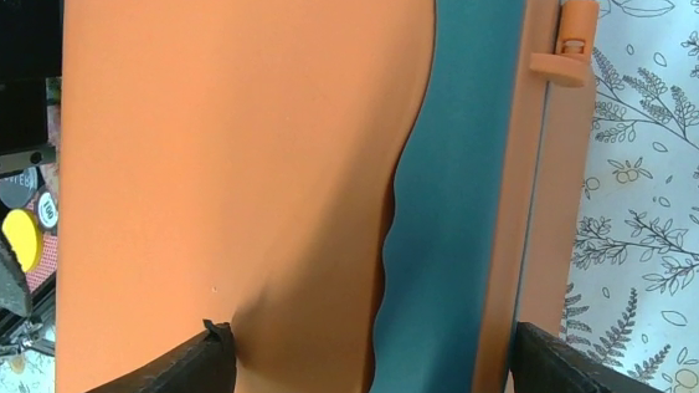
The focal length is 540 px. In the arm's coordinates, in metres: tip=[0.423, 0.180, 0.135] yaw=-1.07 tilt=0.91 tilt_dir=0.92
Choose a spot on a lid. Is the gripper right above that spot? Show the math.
Lid: at (21, 231)
Going straight down, the gripper lands at: (373, 334)
Gap right in the picture ≈ -0.369 m
Gap up in the picture ≈ 0.029 m
Picture right, in the arm's axes = (cos(yaw), sin(yaw)) = (cos(-1.07), sin(-1.07)) = (0.480, -0.877)
Picture up, in the arm's axes = (-sin(yaw), cos(yaw)) = (0.877, 0.480)
Move = gap right × picture right + gap up × picture up = -0.369 × (0.480, -0.877) + 0.029 × (0.877, 0.480) = (-0.152, 0.338) m
Target = tip + move = (0.423, 0.180) + (-0.152, 0.338) = (0.271, 0.518) m
Distance to move = √((-0.152)² + 0.338²) = 0.371 m
Lined up (within 0.02 m)? 0.371 ≥ 0.02, so no
